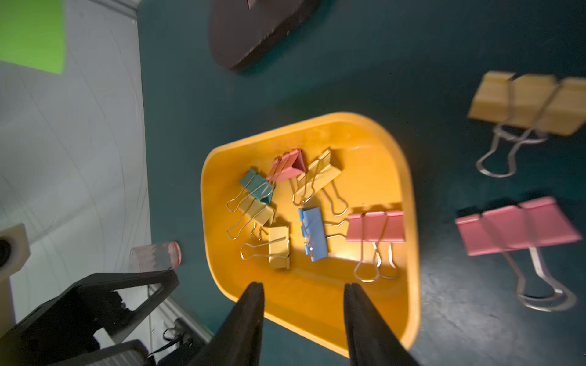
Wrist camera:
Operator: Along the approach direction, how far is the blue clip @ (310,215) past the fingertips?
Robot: 12.1 cm
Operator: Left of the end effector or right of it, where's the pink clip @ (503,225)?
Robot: right
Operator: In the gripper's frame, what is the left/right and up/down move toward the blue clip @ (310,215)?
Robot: right by 1.3 cm and down by 4.4 cm
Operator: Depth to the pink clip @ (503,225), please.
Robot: 13.6 cm
